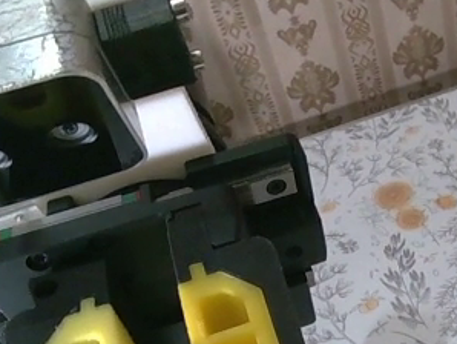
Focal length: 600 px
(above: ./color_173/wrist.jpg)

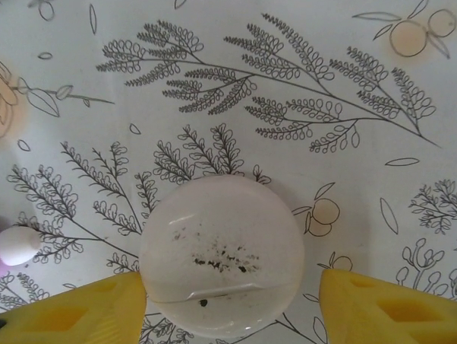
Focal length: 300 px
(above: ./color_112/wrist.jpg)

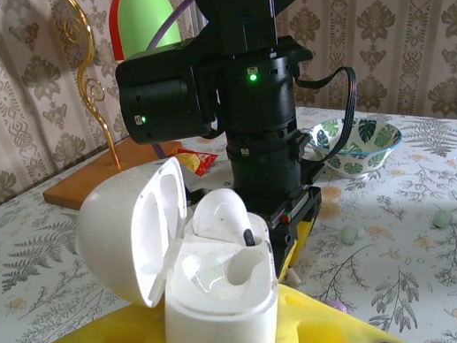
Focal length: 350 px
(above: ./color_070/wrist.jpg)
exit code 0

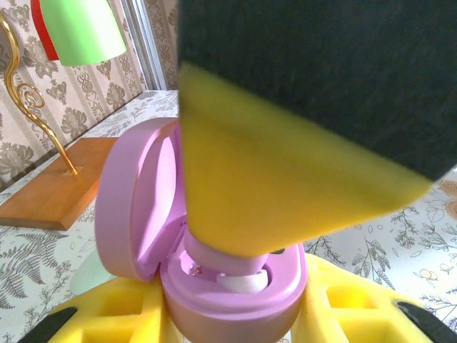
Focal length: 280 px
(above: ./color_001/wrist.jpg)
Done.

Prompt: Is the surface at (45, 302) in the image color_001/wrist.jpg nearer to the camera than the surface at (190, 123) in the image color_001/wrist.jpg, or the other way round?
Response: The surface at (190, 123) in the image color_001/wrist.jpg

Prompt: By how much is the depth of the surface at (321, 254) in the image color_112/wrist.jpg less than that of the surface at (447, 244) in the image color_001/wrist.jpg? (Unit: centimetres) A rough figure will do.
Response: 17 centimeters

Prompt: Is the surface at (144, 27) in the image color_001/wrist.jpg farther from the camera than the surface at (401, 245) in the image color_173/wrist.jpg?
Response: Yep

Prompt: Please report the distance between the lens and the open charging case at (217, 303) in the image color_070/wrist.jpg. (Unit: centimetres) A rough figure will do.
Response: ~5 centimeters

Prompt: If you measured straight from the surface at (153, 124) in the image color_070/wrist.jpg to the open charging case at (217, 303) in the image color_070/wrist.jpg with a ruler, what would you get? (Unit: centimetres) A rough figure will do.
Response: ~21 centimeters

